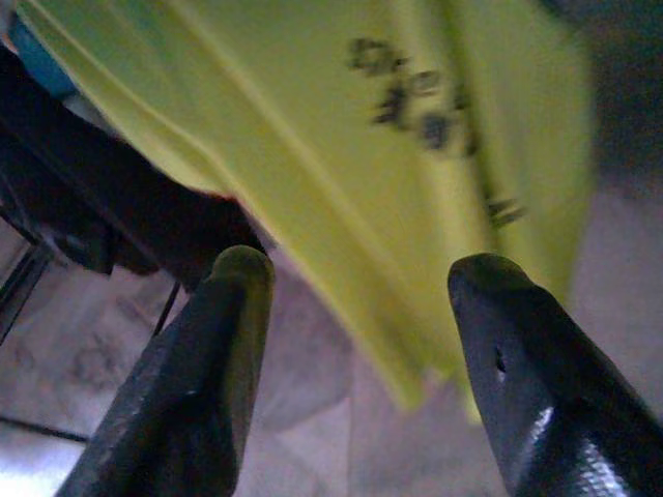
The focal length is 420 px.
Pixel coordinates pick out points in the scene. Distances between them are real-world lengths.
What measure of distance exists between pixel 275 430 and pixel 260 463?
6.1cm

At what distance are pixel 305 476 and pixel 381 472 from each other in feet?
0.456

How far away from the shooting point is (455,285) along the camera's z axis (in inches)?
3.76

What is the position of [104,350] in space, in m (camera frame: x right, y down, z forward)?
(-0.601, 0.271, 1.102)

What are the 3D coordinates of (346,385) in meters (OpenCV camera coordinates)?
(0.026, 0.260, 0.792)

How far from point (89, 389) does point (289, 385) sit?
1.831 feet

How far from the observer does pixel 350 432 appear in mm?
740

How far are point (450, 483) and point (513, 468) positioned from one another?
0.671m

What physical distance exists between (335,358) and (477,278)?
77.7 cm

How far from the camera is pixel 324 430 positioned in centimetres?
75.9

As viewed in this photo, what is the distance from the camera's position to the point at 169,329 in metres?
0.066

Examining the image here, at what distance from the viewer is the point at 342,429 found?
0.748 m

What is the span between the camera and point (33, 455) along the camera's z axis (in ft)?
3.218

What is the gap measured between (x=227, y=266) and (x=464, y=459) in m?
0.684

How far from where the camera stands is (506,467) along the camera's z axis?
6.9 centimetres

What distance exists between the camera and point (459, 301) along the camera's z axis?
0.310ft

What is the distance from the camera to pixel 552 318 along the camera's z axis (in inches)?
2.58

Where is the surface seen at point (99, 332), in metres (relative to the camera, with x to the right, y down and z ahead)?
(-0.641, 0.235, 1.153)
